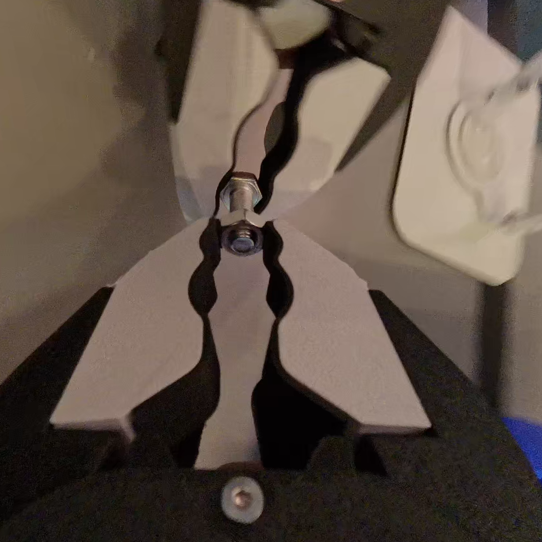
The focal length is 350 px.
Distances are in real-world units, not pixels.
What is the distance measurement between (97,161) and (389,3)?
15.7cm

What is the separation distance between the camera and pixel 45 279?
0.576 feet

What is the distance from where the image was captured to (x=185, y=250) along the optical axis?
10.4 centimetres

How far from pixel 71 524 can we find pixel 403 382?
0.060 metres

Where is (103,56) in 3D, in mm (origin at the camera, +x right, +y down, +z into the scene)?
(-98, -124, 191)

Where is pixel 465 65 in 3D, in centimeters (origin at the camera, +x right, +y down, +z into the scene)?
(17.8, -19.3, 34.0)

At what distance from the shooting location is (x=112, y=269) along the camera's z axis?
0.629 feet

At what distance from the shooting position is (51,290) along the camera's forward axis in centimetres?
17.7

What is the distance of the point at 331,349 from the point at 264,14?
0.117 m

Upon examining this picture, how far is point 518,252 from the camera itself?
1.219 ft

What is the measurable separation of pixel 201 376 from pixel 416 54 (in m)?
0.127

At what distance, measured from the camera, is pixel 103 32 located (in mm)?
191

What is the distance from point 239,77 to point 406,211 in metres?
0.220

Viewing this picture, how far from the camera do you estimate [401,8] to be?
4.34 inches

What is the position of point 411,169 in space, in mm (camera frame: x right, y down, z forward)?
(114, -86, 303)

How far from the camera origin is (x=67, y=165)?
7.11 inches

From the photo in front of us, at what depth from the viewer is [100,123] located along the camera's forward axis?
18.9 centimetres
